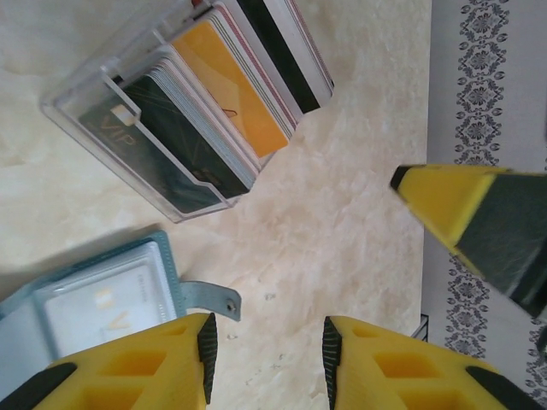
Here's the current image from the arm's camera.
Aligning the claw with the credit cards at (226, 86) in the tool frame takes 1 inch to the left and 2 inches up.
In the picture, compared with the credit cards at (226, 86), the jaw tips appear lower.
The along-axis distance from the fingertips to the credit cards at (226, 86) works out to 5 inches.
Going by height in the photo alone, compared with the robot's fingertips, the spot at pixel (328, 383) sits lower.
